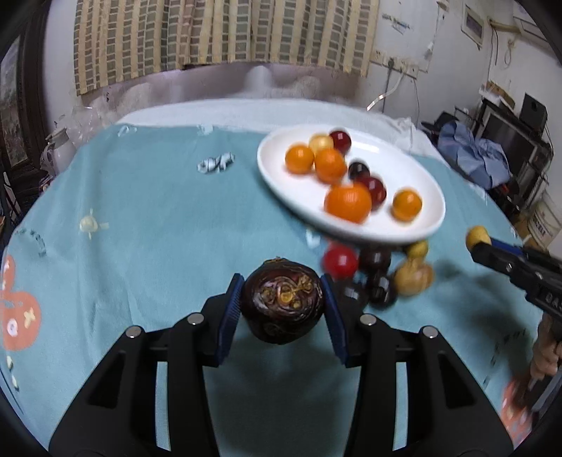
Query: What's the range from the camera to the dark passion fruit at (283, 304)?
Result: 3.8 inches.
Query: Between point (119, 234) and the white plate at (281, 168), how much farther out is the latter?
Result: 3.5 inches.
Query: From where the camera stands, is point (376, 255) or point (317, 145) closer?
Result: Point (376, 255).
